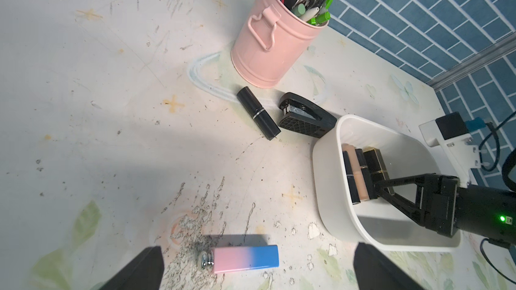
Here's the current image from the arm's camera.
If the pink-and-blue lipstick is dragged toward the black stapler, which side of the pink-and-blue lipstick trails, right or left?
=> Left.
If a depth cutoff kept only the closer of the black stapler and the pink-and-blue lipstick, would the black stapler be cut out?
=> Yes.
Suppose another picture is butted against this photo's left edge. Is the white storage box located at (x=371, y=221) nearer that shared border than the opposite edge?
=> No.
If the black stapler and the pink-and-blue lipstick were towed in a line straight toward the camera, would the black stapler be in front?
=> No.
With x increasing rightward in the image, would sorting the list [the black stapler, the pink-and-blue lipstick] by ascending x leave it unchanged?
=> No.
